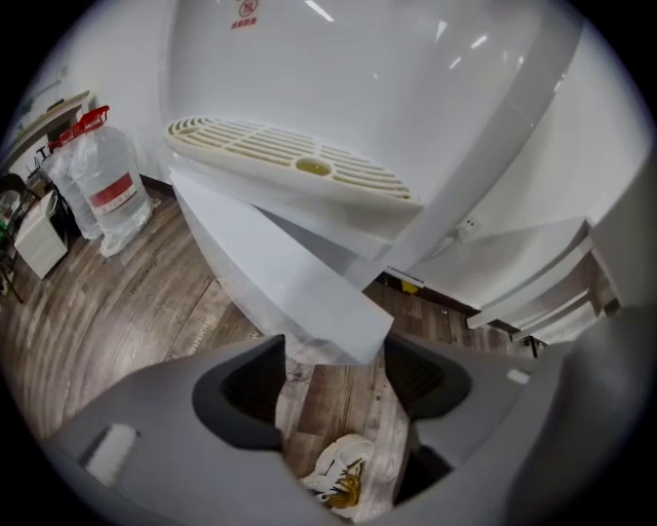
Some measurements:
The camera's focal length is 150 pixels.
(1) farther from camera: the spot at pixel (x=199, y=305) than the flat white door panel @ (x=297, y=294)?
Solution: yes
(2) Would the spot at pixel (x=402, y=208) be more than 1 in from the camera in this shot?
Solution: yes
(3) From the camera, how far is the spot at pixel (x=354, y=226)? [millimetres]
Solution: 97 mm
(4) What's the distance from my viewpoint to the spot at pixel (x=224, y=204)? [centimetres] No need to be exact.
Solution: 9 cm
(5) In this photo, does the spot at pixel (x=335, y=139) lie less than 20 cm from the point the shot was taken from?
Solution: yes
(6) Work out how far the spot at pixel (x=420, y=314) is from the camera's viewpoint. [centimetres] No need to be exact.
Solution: 58 cm
